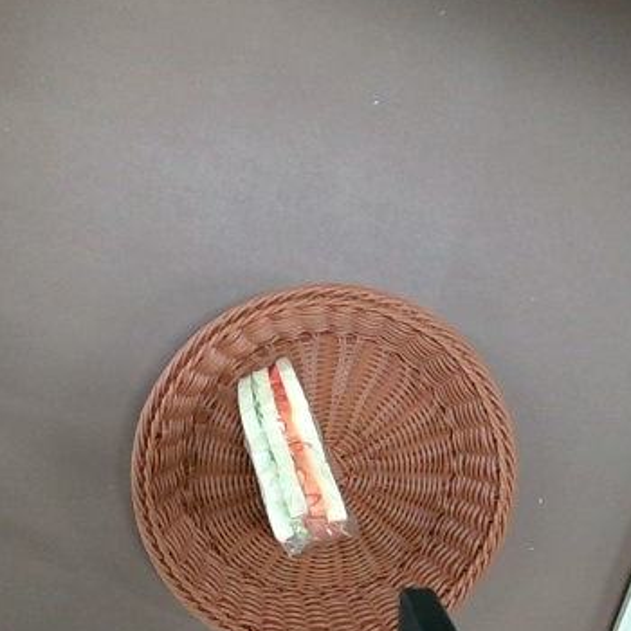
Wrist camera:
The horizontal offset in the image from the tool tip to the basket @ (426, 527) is 160 mm to the right.
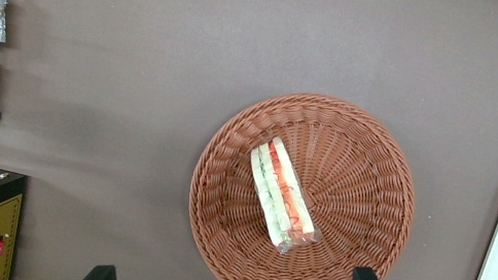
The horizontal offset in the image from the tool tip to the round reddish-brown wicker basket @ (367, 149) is 151 mm to the right.
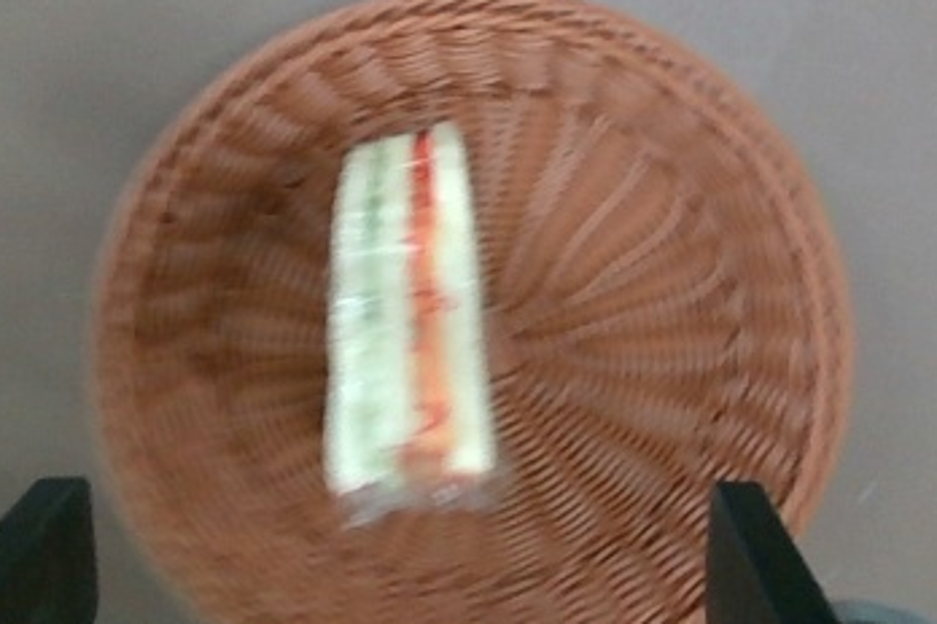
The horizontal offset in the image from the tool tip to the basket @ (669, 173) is 90 mm to the right.
